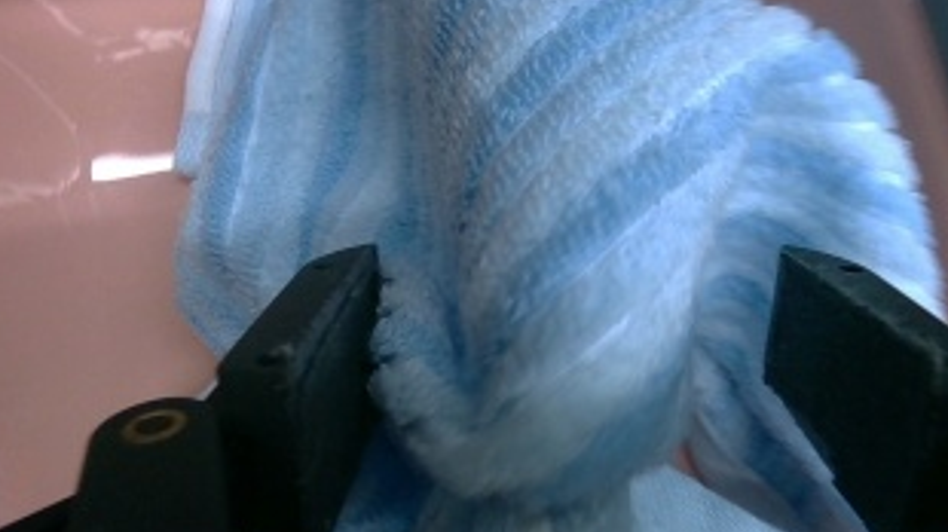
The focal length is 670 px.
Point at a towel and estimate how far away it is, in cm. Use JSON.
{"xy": [591, 191], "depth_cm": 7.6}
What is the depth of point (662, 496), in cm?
10.1
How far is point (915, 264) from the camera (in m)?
0.11
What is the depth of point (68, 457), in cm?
13.9
